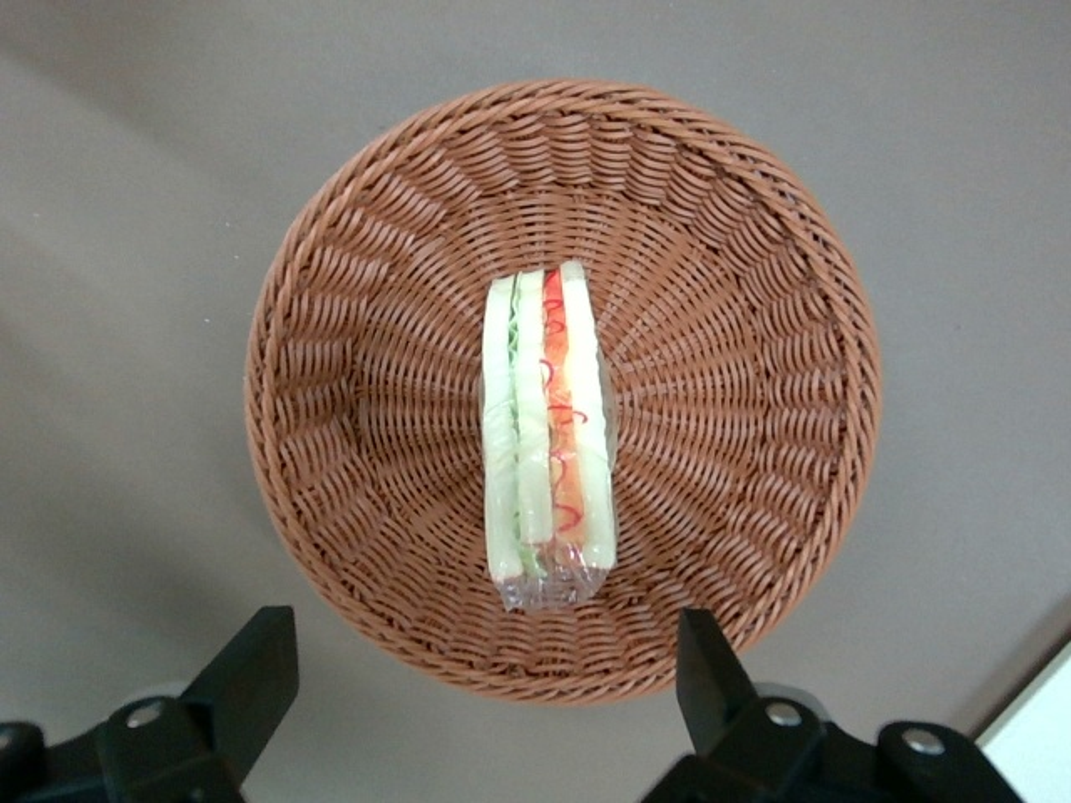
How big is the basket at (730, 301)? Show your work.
Physical span ~ 29.2 cm
Edge pixels: (246, 392), (879, 392)
Span in pixels = 879 - 246 = 633 px
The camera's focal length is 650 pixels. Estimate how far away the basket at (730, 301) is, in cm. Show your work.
Depth = focal length * physical span / span in pixels = 650 * 29.2 / 633 = 30.0 cm
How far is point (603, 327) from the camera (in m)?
0.334
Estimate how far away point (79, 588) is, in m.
0.378
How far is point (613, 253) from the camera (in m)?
0.329
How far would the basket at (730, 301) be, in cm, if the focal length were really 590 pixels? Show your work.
Depth = focal length * physical span / span in pixels = 590 * 29.2 / 633 = 27.2 cm
